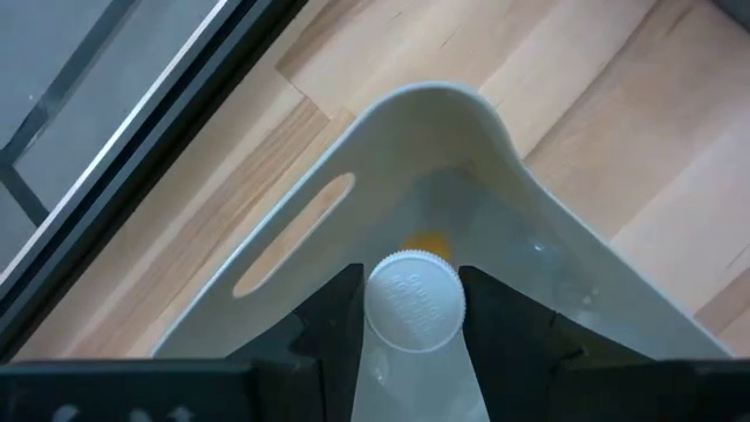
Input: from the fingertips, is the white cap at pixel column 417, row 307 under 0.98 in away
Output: Yes.
